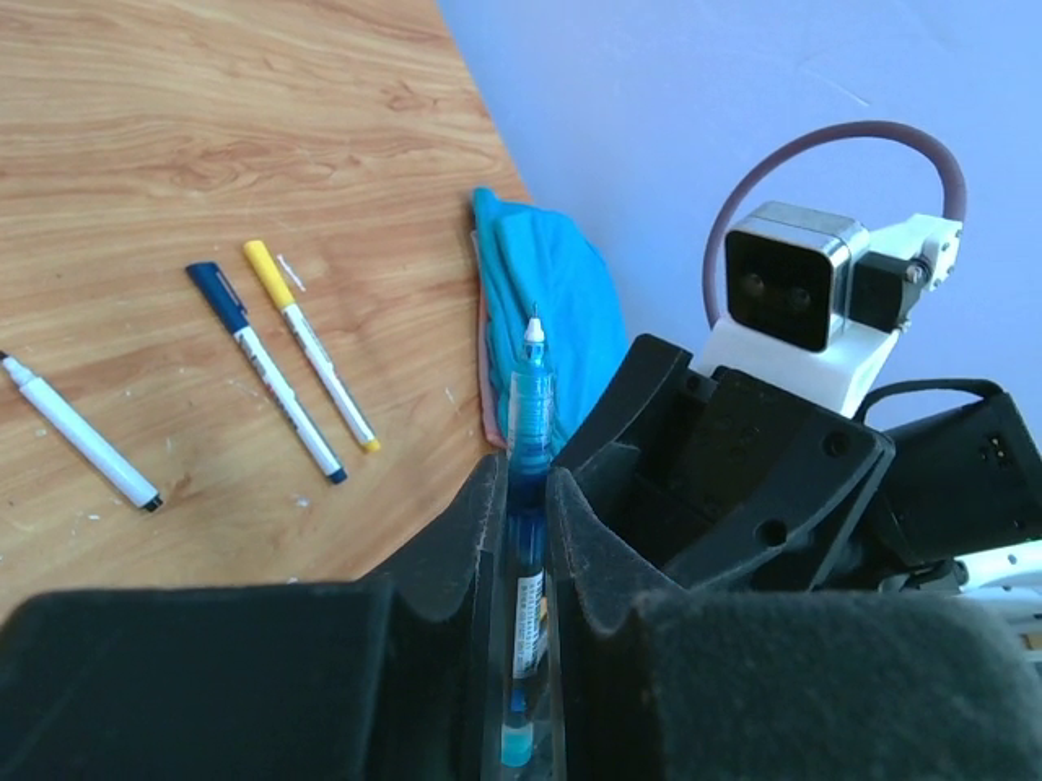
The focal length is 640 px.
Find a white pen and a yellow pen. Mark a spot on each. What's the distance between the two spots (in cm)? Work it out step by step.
White pen: at (207, 277), depth ≈ 33.4 cm
Yellow pen: at (258, 256), depth ≈ 36.5 cm
Difference in the image plane ≈ 2.2 cm
Depth difference = 36.5 - 33.4 = 3.1 cm
Total distance = sqrt(difference in the image plane^2 + depth difference^2) = sqrt(2.2^2 + 3.1^2) = 3.8 cm
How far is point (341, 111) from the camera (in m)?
0.488
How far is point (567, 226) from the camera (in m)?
0.639
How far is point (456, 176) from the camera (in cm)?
59.6
